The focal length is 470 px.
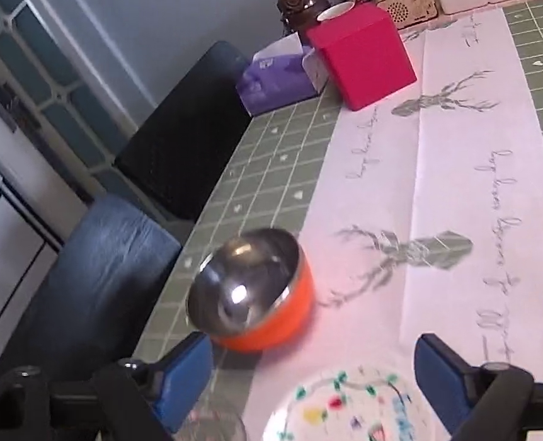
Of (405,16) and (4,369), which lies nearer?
(4,369)

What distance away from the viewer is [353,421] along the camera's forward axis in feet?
1.13

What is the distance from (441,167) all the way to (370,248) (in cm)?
13.1

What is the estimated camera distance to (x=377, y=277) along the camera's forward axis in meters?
0.45

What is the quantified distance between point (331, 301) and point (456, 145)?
24.2 cm

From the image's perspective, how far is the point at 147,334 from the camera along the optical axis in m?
0.57

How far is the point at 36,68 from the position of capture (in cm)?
152.6

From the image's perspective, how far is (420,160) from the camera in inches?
21.09

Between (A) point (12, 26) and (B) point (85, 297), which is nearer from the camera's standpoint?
(B) point (85, 297)

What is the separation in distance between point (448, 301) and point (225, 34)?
0.91 meters

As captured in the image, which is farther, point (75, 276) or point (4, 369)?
point (75, 276)

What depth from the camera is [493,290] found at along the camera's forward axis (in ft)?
1.20

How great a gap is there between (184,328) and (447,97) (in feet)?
1.50

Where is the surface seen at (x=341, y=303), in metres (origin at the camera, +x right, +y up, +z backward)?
(0.066, -0.080, -0.446)

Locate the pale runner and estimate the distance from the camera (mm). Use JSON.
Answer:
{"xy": [453, 159], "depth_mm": 508}

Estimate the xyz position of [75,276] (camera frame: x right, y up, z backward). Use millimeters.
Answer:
(-259, -72, -581)

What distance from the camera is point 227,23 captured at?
1.05m

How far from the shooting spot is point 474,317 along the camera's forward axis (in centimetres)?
35.7
